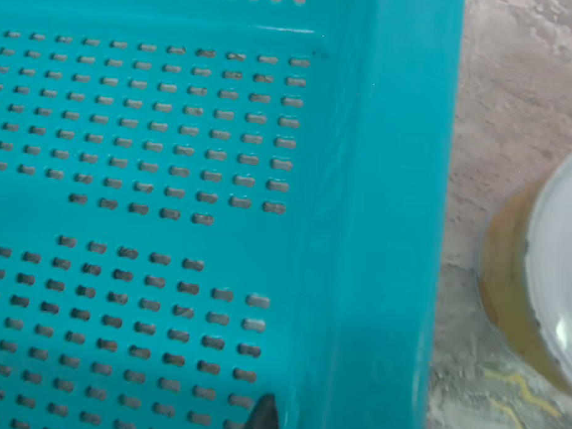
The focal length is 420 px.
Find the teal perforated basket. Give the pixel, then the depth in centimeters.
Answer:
(376,202), 6.5 centimeters

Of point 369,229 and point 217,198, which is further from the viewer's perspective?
point 217,198

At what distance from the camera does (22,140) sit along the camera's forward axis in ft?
0.681

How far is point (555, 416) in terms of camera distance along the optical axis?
0.488 feet

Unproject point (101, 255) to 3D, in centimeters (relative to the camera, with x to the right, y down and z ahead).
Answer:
(-7.8, 1.6, 19.2)

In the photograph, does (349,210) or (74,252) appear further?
(74,252)

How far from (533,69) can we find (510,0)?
3.2 cm

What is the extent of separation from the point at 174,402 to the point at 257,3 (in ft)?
0.518

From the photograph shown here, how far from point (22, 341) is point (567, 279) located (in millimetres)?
206

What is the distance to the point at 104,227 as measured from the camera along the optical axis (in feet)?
0.635

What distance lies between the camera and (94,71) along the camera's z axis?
0.204 m

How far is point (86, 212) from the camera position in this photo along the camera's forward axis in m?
0.196

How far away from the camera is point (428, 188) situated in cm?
6.4

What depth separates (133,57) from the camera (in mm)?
200

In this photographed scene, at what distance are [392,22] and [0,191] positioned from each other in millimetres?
203

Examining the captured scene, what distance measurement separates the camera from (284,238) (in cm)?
17.7

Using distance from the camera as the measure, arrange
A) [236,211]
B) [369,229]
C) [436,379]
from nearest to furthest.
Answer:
[369,229] → [436,379] → [236,211]

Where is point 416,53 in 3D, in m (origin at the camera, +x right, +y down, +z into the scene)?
(0.022, -0.025, 0.066)
